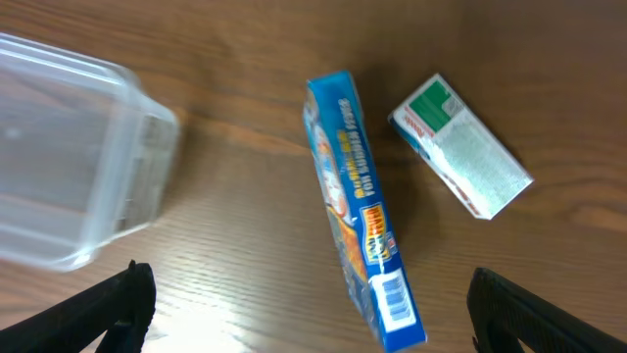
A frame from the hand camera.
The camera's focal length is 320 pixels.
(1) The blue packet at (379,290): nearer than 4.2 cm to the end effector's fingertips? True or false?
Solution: false
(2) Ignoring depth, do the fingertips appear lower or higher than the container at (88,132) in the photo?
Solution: In the photo, the fingertips appear lower than the container at (88,132).
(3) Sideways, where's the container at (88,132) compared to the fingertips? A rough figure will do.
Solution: Best guess: 21 cm left.
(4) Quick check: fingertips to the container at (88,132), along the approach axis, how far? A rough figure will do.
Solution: The container at (88,132): 21 cm.
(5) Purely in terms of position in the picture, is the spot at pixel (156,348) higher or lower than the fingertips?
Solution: In the picture, the spot at pixel (156,348) appears lower than the fingertips.
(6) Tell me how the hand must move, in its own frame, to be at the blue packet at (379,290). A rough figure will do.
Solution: The gripper should go 4 cm right, 7 cm down and 7 cm forward.
